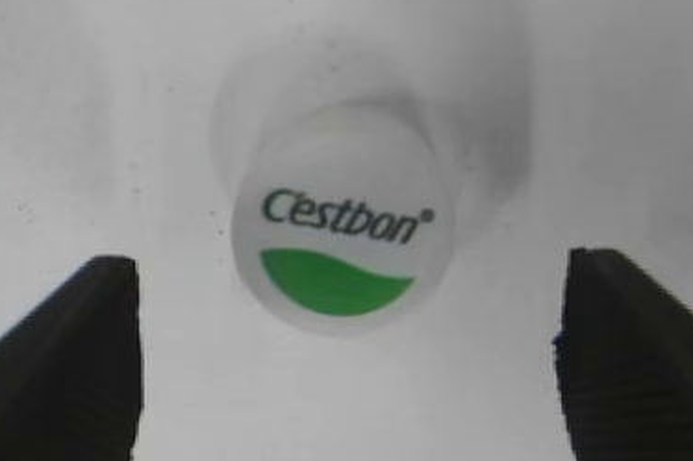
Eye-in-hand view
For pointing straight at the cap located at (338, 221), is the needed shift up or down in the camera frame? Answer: Up.
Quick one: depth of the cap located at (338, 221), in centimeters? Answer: 11.5 cm.
